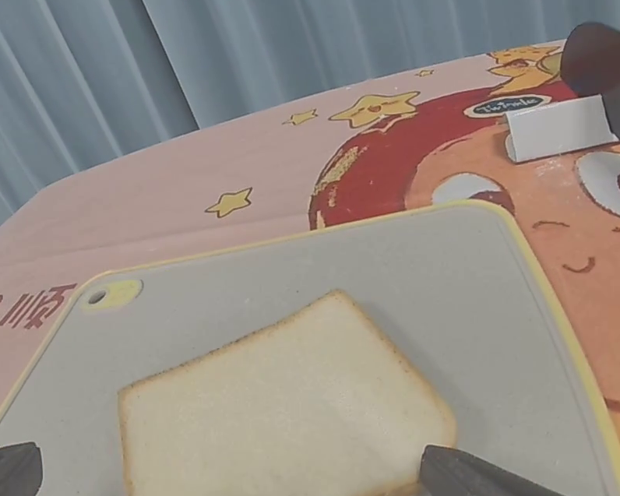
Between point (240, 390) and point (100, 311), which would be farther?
point (100, 311)

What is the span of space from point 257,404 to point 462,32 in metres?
0.92

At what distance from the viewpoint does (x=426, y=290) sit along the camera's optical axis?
162mm

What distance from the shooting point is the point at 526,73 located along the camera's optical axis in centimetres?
33.3

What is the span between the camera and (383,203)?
0.23 m

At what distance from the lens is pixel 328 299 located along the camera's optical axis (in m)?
0.16

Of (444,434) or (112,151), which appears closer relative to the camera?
(444,434)

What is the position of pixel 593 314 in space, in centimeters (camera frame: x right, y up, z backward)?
(10.1, -2.3, -13.1)

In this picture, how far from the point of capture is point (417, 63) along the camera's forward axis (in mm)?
865

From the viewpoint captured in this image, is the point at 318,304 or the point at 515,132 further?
the point at 515,132

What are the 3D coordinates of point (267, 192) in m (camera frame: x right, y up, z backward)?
(-0.029, 0.039, -0.283)

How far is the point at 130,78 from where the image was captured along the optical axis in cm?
90.2

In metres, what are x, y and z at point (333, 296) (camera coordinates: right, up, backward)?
(0.010, -0.019, -0.162)

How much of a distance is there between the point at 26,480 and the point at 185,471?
5.1 cm

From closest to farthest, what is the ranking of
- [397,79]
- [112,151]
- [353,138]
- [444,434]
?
[444,434] → [353,138] → [397,79] → [112,151]

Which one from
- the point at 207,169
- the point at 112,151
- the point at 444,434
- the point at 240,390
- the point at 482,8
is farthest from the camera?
the point at 112,151

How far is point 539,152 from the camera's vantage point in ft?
0.71

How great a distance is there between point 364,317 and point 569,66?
0.690 ft

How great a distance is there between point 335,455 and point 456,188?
16.0 cm

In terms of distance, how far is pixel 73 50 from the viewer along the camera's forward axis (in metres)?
0.87

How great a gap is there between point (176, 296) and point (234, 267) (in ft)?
0.12

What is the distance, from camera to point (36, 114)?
0.99 meters

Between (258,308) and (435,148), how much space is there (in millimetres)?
162
